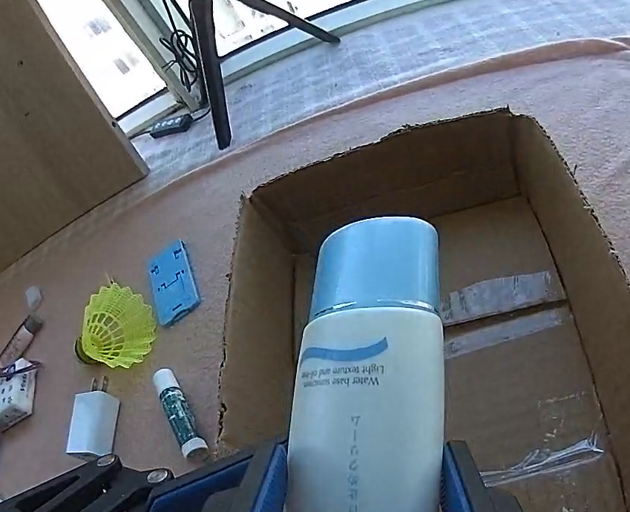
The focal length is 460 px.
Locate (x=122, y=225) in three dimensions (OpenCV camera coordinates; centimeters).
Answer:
(-20.1, -3.7, 45.1)

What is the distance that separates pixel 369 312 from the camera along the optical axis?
4.62 inches

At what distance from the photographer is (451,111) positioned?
335 mm

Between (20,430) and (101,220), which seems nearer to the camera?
(20,430)

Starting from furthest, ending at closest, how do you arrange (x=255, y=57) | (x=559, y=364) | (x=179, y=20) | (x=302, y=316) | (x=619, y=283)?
(x=255, y=57)
(x=179, y=20)
(x=302, y=316)
(x=559, y=364)
(x=619, y=283)

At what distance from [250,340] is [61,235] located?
436mm

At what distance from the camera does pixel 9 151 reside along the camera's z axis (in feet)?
1.52

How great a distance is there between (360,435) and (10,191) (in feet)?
1.92

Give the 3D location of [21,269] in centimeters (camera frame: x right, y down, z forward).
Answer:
(-40.7, 0.1, 54.2)

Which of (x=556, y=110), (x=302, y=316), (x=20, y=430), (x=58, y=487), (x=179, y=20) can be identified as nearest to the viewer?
(x=58, y=487)

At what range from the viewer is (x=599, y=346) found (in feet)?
0.55

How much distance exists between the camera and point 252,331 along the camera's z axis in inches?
8.90

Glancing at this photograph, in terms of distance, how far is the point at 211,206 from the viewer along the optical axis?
0.39 metres

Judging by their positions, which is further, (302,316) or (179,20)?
(179,20)

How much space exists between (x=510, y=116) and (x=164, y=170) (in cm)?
37.8

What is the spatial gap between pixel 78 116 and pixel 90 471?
43.6 cm

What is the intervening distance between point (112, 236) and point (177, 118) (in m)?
0.17

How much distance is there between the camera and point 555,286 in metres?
0.21

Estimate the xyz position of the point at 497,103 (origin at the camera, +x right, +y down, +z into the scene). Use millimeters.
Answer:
(136, -123, 321)

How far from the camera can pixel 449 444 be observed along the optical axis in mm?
105

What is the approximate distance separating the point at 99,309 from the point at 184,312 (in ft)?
0.21

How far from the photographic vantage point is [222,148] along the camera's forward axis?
1.480 ft
